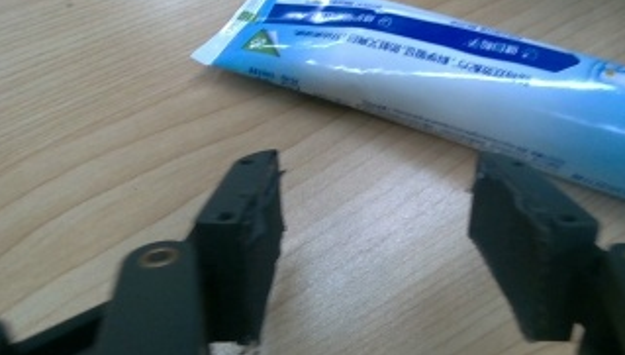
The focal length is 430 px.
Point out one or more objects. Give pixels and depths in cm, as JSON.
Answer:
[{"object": "toothpaste tube", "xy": [482, 81], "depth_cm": 12.6}]

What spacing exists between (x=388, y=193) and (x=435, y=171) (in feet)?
0.06

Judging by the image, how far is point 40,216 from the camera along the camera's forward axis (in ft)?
0.46

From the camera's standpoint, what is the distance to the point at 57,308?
126 mm

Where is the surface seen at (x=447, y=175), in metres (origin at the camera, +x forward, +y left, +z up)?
(0.143, -0.047, 0.001)

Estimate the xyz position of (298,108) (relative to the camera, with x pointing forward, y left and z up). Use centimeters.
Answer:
(15.7, 0.5, 2.5)

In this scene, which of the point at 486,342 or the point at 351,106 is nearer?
the point at 486,342

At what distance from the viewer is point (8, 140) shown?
15.4 cm

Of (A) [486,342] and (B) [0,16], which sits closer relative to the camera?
(A) [486,342]

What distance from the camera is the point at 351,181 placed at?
14.3 cm

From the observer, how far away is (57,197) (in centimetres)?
14.3

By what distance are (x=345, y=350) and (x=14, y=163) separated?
0.12m

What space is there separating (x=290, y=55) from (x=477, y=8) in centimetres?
9.1

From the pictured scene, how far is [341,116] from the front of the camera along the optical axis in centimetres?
15.5

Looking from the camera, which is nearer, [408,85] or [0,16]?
[408,85]

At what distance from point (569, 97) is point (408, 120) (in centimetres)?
4.9

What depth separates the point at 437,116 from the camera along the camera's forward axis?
13.4cm

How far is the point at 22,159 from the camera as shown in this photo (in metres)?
0.15
